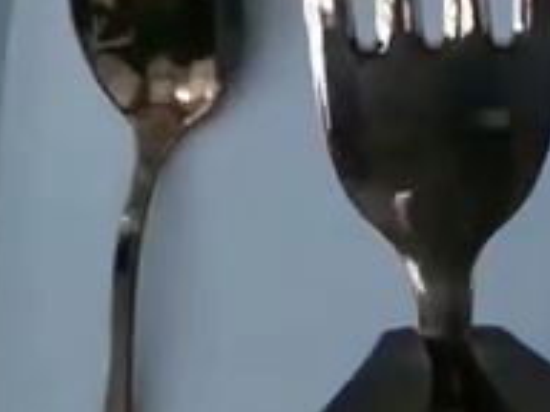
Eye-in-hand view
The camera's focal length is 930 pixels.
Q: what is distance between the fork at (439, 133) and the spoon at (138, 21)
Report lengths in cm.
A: 8.6 cm
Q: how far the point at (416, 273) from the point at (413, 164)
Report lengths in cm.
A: 1.2 cm
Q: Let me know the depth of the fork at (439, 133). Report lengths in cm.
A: 9.6 cm
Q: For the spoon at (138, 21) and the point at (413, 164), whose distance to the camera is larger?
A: the spoon at (138, 21)
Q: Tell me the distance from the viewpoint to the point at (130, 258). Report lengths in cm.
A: 18.7 cm
